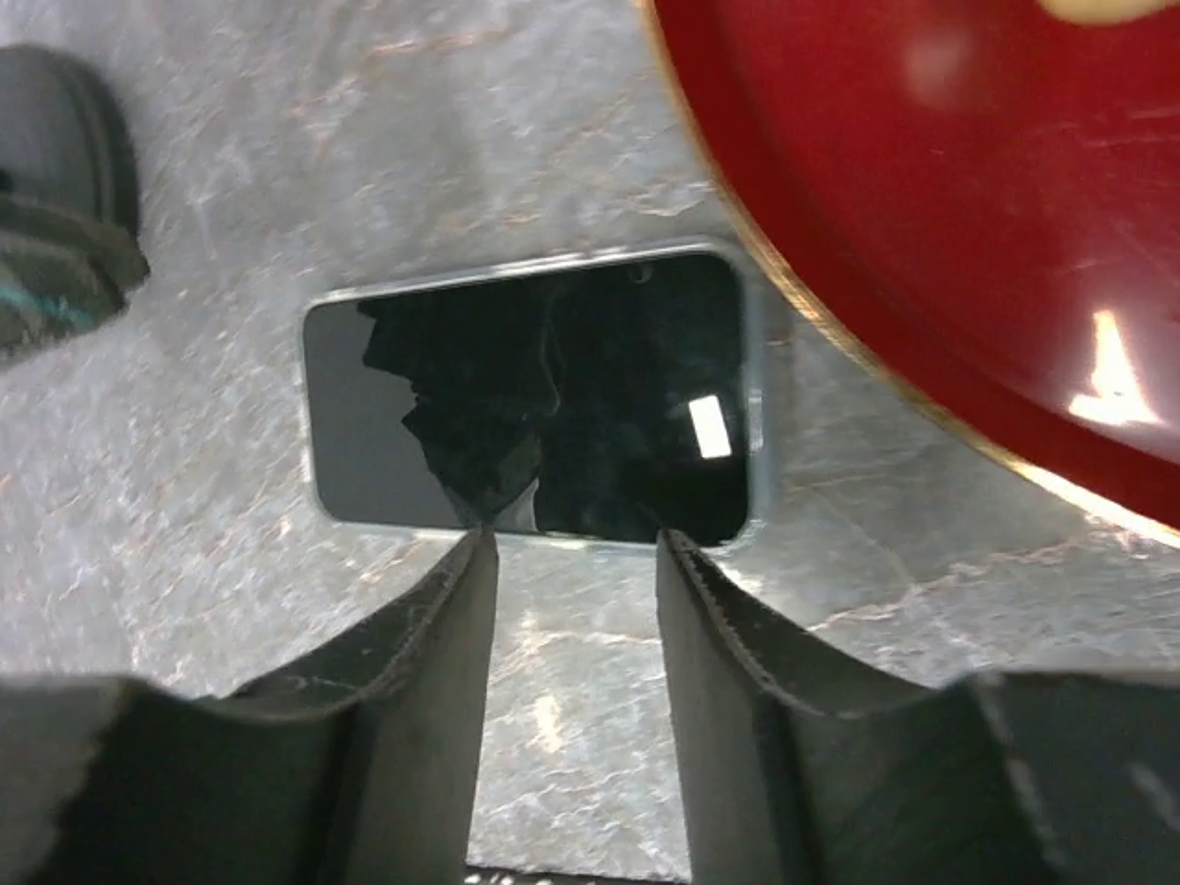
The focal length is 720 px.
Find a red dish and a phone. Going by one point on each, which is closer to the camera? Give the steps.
Red dish: pixel (955, 166), depth ≈ 14.3 cm
Phone: pixel (563, 397), depth ≈ 18.5 cm
Comparison: 14.3 < 18.5
Answer: red dish
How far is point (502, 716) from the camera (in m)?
0.221
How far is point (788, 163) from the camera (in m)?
0.154
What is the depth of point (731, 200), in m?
0.141
